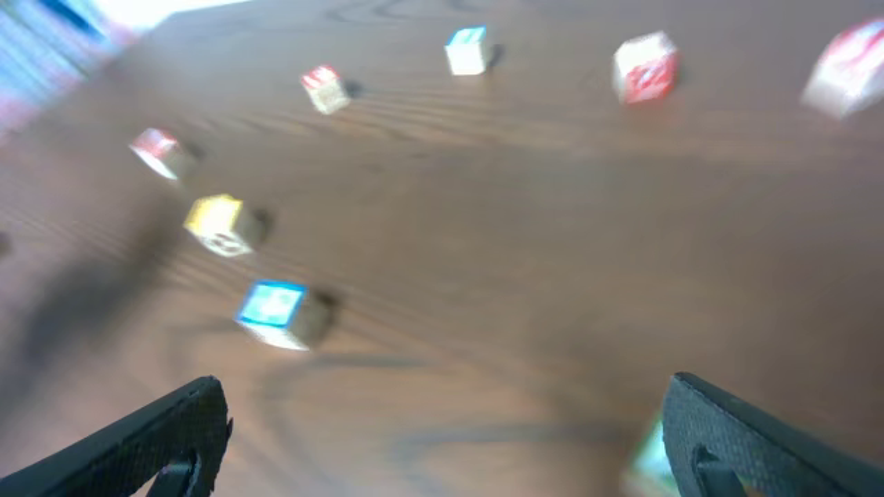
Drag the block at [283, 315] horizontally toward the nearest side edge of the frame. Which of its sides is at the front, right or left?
left

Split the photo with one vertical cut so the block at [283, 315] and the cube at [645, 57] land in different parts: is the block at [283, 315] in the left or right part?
left

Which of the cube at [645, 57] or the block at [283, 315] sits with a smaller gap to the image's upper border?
the cube

